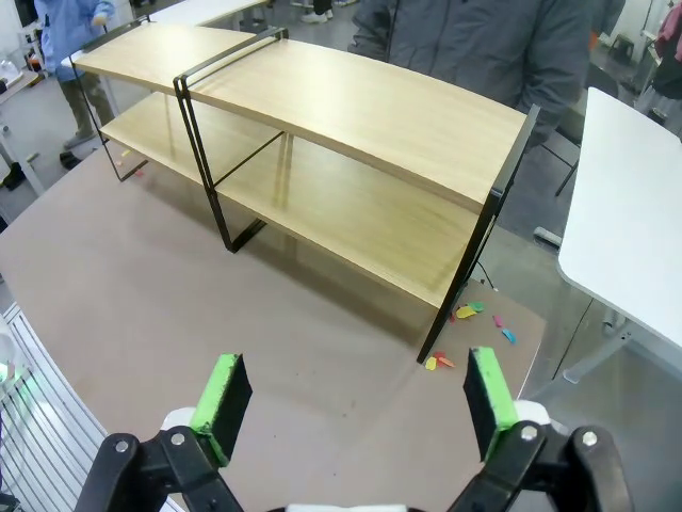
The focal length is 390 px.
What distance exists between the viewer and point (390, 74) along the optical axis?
1.521 ft

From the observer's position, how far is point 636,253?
0.667 metres

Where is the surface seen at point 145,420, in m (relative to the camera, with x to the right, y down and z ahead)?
(-0.309, 0.248, 0.517)

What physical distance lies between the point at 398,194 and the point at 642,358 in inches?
59.32

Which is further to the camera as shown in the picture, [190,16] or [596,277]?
[190,16]

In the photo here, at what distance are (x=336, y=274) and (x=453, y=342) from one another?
9.38 inches

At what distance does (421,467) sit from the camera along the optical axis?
49.2 cm

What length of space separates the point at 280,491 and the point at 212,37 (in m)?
0.727

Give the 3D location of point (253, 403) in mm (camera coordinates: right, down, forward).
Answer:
(-134, 212, 547)

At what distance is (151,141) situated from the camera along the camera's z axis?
2.218ft

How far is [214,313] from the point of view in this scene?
0.638 metres

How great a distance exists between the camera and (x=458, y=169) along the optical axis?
34.8 cm

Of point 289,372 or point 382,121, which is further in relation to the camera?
point 289,372

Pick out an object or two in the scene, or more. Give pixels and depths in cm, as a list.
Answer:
- shelves [352, 107]: 40.9 cm

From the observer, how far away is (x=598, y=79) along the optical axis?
5.308 feet

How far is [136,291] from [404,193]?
0.515 metres

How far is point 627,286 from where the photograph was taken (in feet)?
2.024

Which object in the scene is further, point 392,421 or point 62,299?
point 62,299
